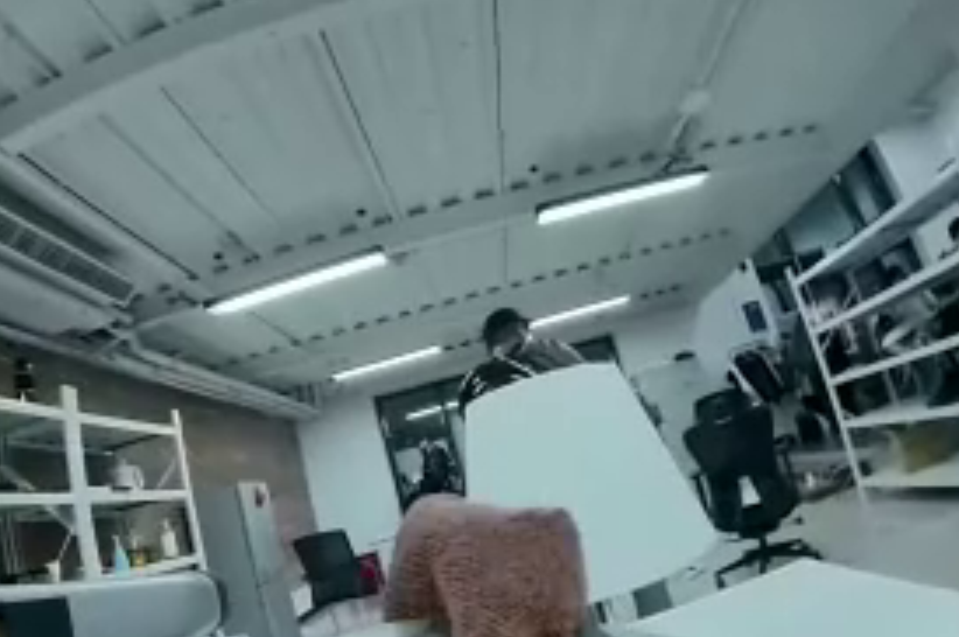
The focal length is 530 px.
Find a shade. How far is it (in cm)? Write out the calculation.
Pixel: (565, 439)
Edge pixels: (516, 384), (637, 585)
Size in pixels = sqrt((637 - 516)^2 + (585 - 384)^2) = 235 px
Actual size: about 17.6 cm
Distance = focal length * actual size / size in pixels = 530 * 17.6 / 235 = 39.7 cm
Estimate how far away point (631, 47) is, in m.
2.427
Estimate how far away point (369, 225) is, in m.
3.529
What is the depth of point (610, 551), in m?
0.355
